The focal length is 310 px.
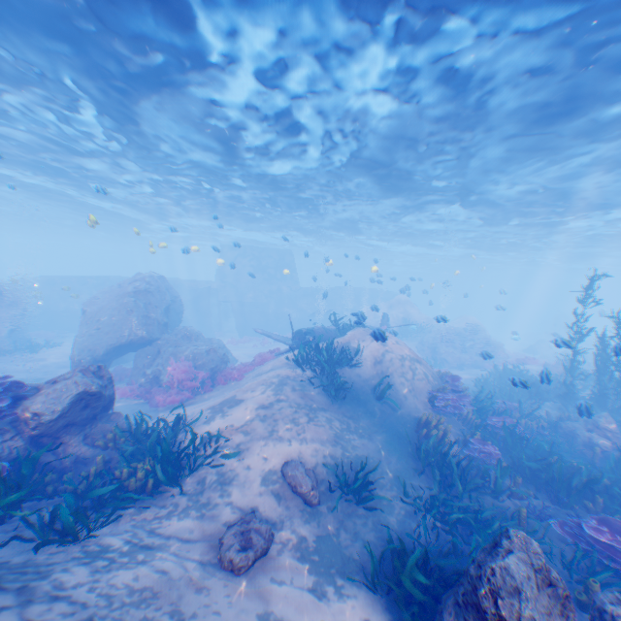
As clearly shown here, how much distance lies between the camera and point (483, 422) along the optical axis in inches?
485

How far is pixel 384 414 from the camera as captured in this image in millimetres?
11062

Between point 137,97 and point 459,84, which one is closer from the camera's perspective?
point 459,84

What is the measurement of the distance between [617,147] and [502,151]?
4578 mm

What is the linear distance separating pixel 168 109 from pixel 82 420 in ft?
41.4

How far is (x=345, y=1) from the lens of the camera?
311 inches

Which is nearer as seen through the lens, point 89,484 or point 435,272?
point 89,484

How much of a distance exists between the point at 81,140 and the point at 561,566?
25115 mm

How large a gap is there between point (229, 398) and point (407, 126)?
13.2 m

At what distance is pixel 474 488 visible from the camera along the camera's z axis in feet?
27.5

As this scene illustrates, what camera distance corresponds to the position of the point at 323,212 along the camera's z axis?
91.5 feet

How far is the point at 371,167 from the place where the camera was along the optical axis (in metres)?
17.7

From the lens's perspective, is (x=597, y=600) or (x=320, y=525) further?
(x=320, y=525)

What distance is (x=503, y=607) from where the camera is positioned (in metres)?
3.57

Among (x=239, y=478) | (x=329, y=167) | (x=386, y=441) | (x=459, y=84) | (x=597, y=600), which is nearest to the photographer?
(x=597, y=600)

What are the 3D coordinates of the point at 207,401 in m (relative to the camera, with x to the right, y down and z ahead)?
(-3.92, 3.44, 11.79)

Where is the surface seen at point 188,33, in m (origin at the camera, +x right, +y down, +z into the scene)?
(-3.62, -8.25, 9.24)

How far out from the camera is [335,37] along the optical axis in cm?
902

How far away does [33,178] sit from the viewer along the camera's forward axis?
24016mm

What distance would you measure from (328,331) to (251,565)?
12.4 metres

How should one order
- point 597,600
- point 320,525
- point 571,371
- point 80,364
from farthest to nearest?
point 571,371 → point 80,364 → point 320,525 → point 597,600

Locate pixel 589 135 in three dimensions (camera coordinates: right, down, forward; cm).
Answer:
(1171, -735, 1304)

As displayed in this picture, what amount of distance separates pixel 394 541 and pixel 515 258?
165 feet
